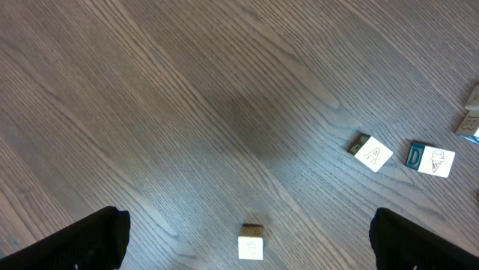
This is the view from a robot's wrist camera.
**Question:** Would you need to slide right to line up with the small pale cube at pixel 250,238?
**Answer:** Yes

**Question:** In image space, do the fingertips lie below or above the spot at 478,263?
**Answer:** Above

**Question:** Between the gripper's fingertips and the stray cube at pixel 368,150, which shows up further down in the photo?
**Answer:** The gripper's fingertips

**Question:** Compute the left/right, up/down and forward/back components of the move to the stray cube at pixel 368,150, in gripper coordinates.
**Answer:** Right 144 mm, down 62 mm, forward 166 mm

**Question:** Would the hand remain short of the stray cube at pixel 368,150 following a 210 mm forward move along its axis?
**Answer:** No

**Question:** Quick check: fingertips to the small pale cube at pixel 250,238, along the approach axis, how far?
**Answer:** 144 mm

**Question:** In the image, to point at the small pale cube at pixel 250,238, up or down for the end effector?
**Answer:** Down

